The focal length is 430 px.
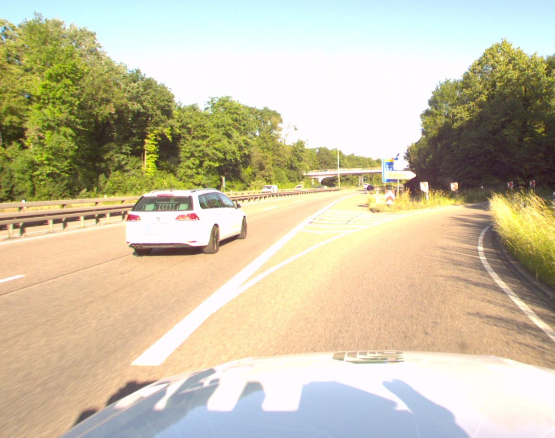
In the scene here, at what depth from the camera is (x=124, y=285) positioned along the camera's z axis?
7529 millimetres

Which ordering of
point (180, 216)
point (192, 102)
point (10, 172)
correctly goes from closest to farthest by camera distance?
point (180, 216) < point (10, 172) < point (192, 102)

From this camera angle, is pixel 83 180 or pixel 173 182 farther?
pixel 173 182

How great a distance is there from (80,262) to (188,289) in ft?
12.1

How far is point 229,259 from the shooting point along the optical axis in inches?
376

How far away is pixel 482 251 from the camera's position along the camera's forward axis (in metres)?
9.93

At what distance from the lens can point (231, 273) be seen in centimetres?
785

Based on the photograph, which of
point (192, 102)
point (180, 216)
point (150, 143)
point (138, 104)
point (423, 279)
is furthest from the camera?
point (192, 102)

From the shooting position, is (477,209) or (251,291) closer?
(251,291)

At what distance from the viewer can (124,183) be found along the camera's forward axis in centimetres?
5781

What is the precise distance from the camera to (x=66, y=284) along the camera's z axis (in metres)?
7.69

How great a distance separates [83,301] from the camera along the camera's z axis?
21.4 feet

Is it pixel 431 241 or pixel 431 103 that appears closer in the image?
pixel 431 241

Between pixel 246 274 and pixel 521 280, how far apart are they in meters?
4.69

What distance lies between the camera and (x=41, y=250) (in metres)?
11.6

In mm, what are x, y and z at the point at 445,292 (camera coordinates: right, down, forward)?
(2517, 1084, 6105)

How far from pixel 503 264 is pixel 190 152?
71140mm

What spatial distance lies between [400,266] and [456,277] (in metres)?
1.29

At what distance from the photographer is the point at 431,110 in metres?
69.6

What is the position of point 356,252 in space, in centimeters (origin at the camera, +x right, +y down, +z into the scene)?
(187, 78, 983)

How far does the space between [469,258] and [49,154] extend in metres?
44.4

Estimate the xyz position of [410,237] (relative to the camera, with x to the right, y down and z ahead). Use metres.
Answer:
(4.13, 0.58, 12.72)

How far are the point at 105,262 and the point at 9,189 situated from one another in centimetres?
3990
